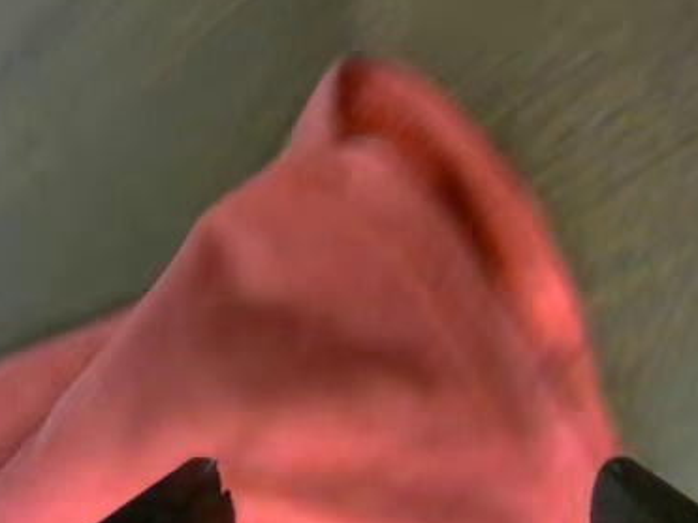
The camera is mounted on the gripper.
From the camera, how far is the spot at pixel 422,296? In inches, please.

6.1 in.

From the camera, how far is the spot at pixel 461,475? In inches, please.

5.8 in.

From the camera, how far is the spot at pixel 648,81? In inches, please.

5.3 in.

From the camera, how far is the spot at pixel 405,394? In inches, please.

6.0 in.

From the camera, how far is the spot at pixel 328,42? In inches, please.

6.8 in.

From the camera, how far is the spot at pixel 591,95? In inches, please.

5.5 in.

